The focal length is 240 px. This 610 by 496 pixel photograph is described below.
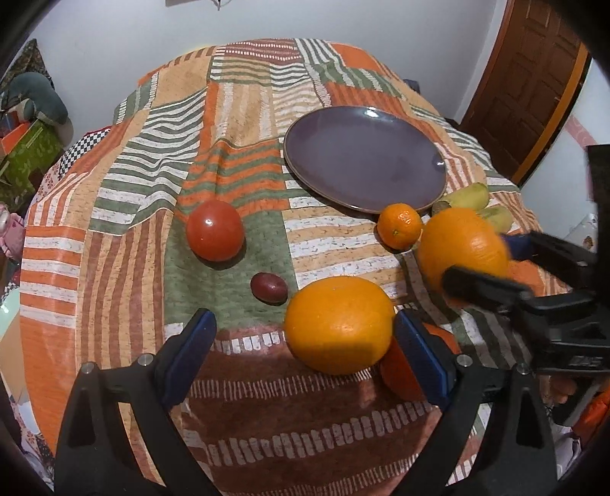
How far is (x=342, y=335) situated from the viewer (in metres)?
0.105

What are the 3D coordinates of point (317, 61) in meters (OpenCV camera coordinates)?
(0.025, -0.417, 0.410)

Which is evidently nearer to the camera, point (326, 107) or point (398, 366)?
point (398, 366)

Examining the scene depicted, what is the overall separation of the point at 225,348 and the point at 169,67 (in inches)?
20.83

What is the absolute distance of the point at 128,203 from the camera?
0.193 meters

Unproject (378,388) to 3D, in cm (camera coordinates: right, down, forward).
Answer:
(4.4, 8.7, 12.0)

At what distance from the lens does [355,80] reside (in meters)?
0.383

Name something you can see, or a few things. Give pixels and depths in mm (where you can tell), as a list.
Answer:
- tomato (215, 231): 159 mm
- brown door (534, 76)
- mandarin (398, 231): 170 mm
- small dark red fruit (269, 288): 156 mm
- reddish-orange fruit (400, 374): 105 mm
- purple plate (366, 160): 255 mm

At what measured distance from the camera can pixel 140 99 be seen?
1.008ft

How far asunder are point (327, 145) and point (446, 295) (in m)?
0.214

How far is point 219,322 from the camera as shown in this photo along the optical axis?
5.73 inches

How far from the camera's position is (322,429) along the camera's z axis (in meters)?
0.105

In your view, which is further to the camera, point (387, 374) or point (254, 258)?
point (254, 258)

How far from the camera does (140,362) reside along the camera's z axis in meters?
0.061

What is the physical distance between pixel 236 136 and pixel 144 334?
243mm

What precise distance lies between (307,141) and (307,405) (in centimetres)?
25.6

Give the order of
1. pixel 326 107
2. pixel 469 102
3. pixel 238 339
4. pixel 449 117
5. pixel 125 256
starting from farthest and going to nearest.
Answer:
pixel 449 117 > pixel 469 102 > pixel 326 107 > pixel 125 256 > pixel 238 339

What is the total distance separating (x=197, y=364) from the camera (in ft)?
0.263
